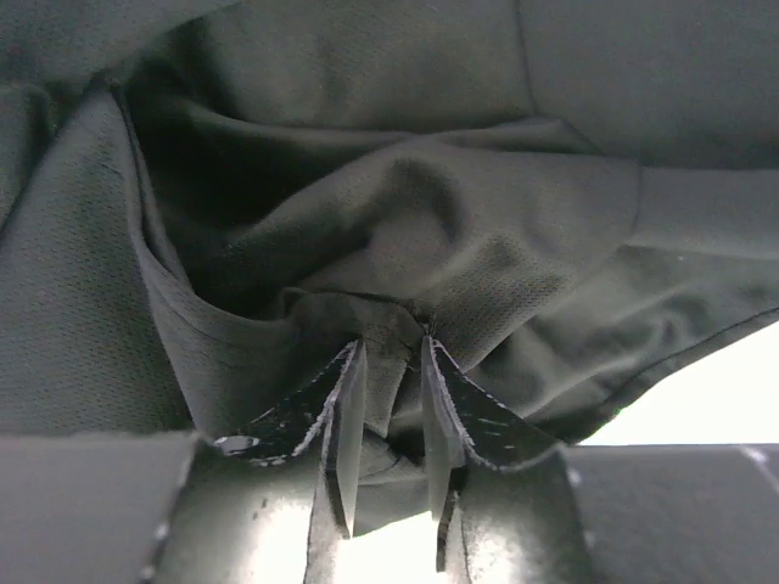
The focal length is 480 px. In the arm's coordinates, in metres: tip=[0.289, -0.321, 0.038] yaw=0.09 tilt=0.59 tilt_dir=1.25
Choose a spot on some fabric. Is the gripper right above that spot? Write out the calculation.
Fabric: at (252, 185)
Going straight down, the gripper lands at: (390, 353)
Error right in the image ≈ -0.038 m
Error up in the image ≈ 0.052 m
Image right, in the arm's axes = (cos(yaw), sin(yaw)) = (cos(0.09), sin(0.09)) = (0.996, 0.090)
Image up, in the arm's axes = (-sin(yaw), cos(yaw)) = (-0.090, 0.996)
Move = error right × image right + error up × image up = -0.038 × (0.996, 0.090) + 0.052 × (-0.090, 0.996) = (-0.043, 0.048) m
New position = tip + move = (0.289, -0.321) + (-0.043, 0.048) = (0.246, -0.273) m
Length of the move = √((-0.043)² + 0.048²) = 0.064 m
Lined up (within 0.02 m)? 0.064 ≥ 0.02, so no
